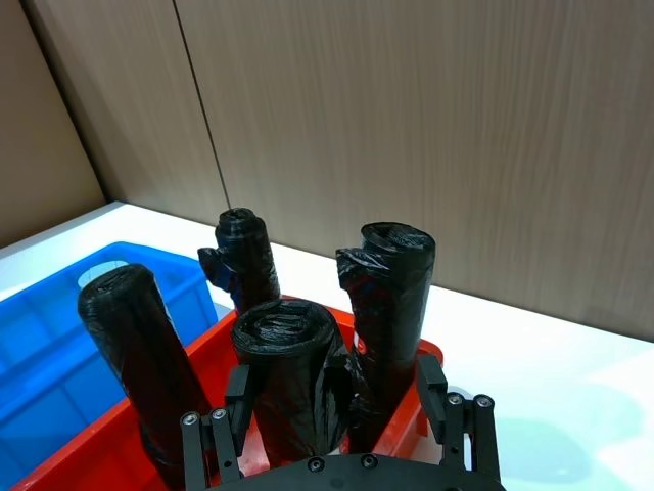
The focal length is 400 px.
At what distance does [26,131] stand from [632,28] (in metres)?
0.889

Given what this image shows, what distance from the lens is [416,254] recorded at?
0.728ft

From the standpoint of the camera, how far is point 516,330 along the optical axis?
38.5 cm

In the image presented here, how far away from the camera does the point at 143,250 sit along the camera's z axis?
47.9 cm

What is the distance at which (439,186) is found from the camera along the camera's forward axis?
404 mm

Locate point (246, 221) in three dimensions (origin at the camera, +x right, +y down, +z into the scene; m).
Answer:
(-0.056, -0.018, 0.288)

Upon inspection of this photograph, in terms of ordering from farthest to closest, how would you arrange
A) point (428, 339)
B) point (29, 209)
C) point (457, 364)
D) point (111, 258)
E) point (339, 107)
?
point (29, 209) > point (111, 258) > point (339, 107) > point (428, 339) > point (457, 364)

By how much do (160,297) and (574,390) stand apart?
0.321 m

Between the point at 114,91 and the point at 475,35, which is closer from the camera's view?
the point at 475,35

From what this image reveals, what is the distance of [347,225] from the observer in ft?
1.651

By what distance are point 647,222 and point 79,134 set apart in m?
0.936

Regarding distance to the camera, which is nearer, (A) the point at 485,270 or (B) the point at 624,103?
(B) the point at 624,103

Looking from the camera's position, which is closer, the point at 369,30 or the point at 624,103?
the point at 624,103

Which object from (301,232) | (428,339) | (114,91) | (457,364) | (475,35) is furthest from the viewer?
(114,91)

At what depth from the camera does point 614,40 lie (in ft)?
0.898

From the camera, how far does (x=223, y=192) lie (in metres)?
0.628

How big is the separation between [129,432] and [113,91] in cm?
60.0

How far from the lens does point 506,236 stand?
0.387 m

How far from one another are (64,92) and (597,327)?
93.5 cm

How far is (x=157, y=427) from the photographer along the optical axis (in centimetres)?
25.5

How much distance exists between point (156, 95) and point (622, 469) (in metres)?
0.686

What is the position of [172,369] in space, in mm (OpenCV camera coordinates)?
(-94, 76, 247)

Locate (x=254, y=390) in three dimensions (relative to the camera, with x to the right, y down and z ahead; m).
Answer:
(-0.027, 0.056, 0.155)
